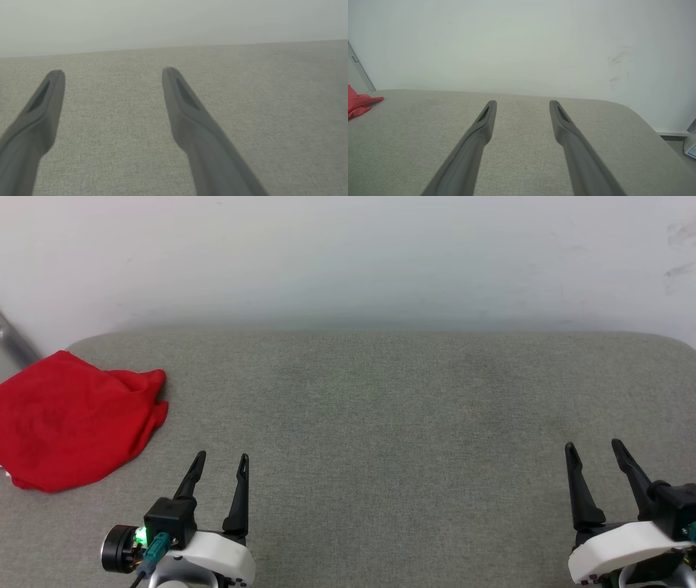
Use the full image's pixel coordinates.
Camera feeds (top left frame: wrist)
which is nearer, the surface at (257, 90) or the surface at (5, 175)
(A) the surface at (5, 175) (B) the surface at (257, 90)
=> (A) the surface at (5, 175)
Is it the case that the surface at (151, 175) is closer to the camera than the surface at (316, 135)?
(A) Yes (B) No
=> (A) Yes
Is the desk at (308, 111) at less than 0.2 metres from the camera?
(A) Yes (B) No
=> (B) No
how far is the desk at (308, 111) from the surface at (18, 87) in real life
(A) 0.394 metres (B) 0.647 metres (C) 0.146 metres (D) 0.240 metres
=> (A) 0.394 metres
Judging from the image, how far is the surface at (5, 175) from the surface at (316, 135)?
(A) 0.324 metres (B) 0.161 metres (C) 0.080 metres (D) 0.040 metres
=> (A) 0.324 metres
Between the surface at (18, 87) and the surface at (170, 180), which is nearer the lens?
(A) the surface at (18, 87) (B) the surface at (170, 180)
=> (B) the surface at (170, 180)
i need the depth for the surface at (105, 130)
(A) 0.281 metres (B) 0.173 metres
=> (A) 0.281 metres
